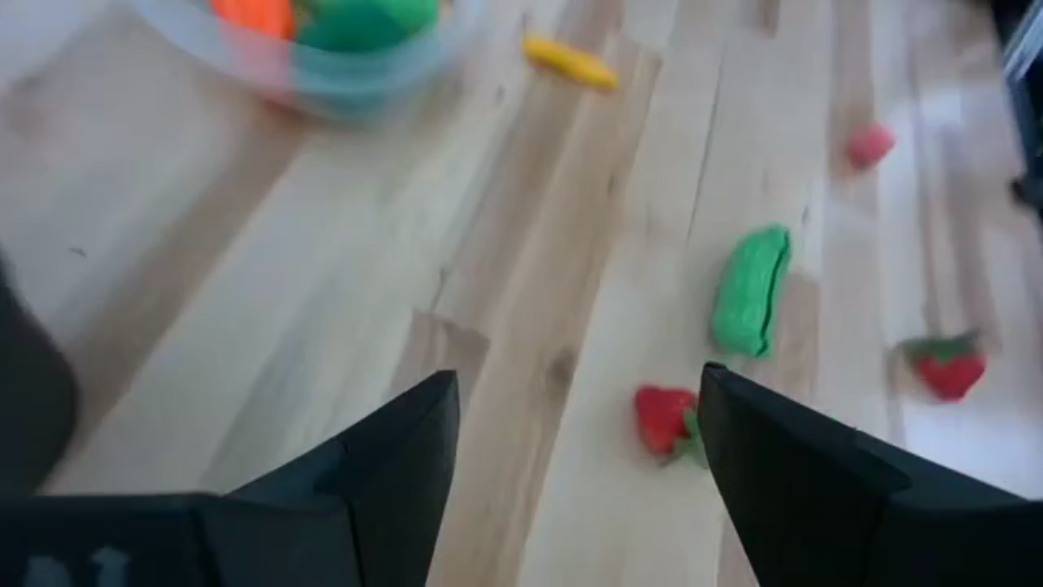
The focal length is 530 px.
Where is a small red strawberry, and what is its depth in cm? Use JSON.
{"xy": [947, 359], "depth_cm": 29.2}
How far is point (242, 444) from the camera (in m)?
0.21
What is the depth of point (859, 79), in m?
0.44
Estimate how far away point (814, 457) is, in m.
0.07
